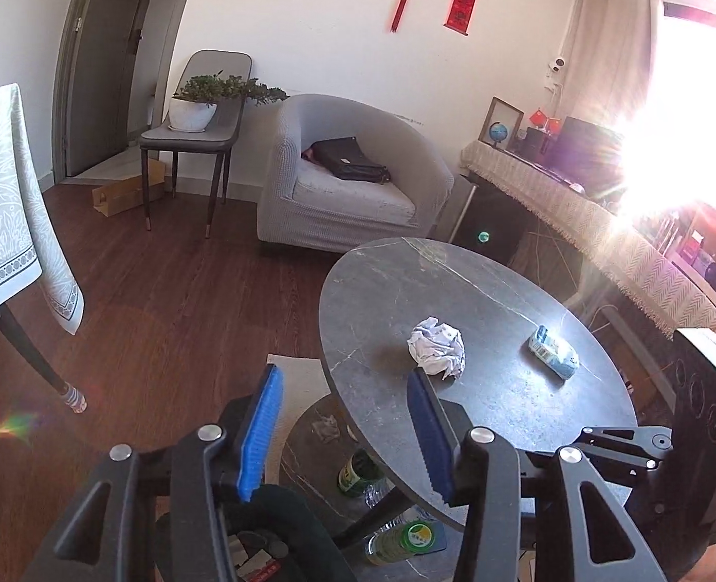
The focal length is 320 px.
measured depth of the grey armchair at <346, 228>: 1173 mm.
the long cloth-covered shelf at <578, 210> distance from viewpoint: 942 mm.
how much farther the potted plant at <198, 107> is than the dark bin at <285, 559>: 565 mm.
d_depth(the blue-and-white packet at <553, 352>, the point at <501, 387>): 46 mm.
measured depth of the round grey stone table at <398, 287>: 373 mm.
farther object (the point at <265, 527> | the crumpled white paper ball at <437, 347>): The point at <265, 527>.
